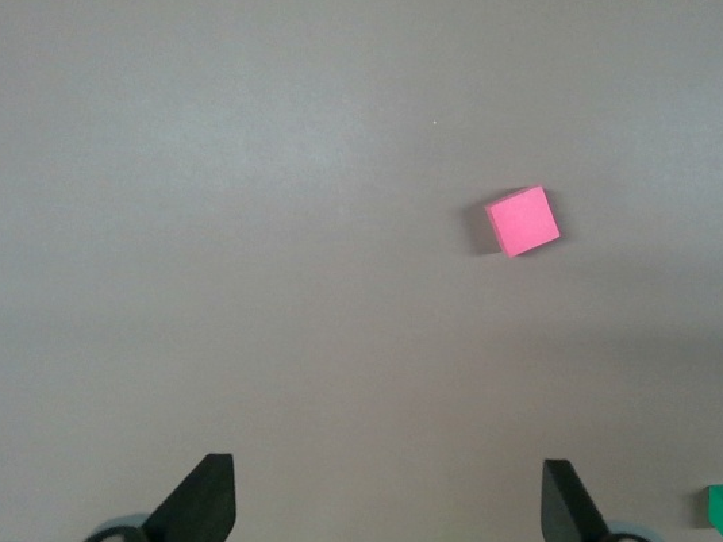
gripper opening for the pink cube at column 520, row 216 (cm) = 6
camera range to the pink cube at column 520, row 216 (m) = 0.56
